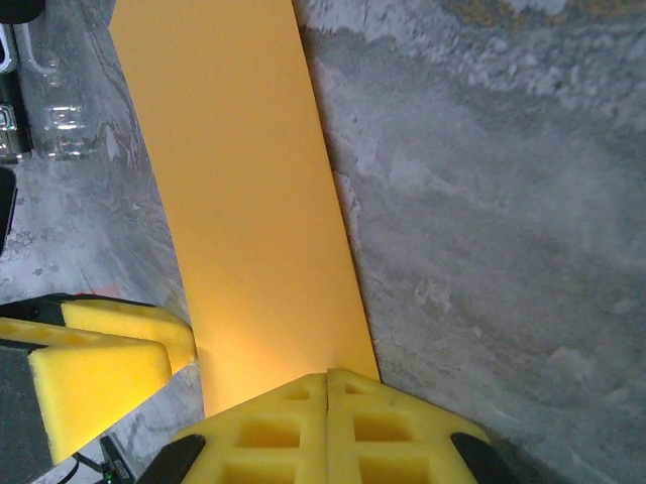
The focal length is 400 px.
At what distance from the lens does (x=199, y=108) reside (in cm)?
11.5

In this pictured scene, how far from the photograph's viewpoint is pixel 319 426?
0.219ft

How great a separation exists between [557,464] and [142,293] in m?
0.207

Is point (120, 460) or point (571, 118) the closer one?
point (571, 118)

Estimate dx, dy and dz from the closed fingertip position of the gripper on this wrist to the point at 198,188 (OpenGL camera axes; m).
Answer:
(-0.042, 0.053, -0.034)

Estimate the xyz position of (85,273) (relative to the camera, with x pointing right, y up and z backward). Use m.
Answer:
(-0.218, -0.029, -0.356)

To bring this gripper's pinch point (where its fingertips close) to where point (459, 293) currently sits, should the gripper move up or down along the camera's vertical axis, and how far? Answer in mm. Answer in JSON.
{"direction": "up", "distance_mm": 27}

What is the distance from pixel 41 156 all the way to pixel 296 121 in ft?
1.422

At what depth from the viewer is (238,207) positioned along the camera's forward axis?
0.111 metres

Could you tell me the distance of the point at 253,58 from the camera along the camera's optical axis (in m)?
0.091

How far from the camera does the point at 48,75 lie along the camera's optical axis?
285mm

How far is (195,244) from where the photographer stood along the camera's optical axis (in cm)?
14.0

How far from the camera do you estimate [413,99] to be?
63mm

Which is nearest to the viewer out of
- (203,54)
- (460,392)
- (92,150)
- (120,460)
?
(460,392)

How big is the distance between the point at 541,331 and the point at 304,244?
0.053 metres

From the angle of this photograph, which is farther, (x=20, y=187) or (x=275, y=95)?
(x=20, y=187)

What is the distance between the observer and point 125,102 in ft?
0.555

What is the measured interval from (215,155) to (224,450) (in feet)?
0.265

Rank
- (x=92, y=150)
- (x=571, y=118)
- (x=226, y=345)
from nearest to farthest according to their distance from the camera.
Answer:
(x=571, y=118) < (x=226, y=345) < (x=92, y=150)

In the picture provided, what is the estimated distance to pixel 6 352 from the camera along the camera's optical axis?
11.5 cm

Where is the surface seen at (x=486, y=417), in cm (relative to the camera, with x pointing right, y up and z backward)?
(2.7, -3.0, -6.6)

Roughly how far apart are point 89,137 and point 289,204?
0.197 metres

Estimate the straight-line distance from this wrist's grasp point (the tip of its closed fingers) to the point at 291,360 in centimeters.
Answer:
1.8

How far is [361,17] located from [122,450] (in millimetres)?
503

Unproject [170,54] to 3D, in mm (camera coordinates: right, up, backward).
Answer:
(-48, 58, -122)

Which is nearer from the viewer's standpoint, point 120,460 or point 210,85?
point 210,85

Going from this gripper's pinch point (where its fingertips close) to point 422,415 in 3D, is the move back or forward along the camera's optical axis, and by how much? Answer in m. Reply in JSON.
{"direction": "back", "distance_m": 0.024}
